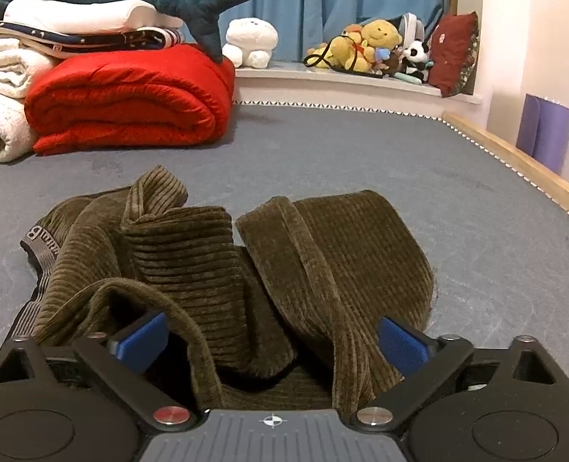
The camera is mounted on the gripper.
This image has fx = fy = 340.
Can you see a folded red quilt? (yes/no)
yes
